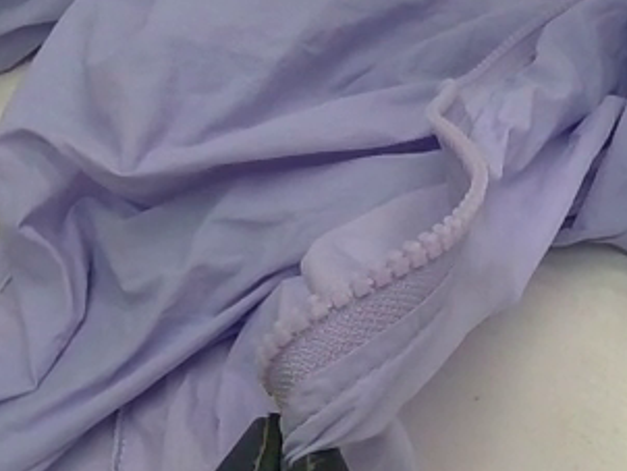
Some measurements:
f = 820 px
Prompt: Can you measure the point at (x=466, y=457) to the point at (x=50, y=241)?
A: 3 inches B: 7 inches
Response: B

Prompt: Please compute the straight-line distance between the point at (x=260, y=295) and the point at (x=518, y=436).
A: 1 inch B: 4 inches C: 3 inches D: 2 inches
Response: B

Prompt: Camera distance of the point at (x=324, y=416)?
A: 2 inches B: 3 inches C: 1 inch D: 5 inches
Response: D

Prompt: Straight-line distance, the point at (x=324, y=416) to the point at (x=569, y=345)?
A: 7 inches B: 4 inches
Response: A

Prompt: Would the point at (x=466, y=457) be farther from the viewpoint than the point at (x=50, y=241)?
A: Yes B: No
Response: B

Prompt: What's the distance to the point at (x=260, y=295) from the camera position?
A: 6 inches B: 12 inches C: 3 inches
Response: B

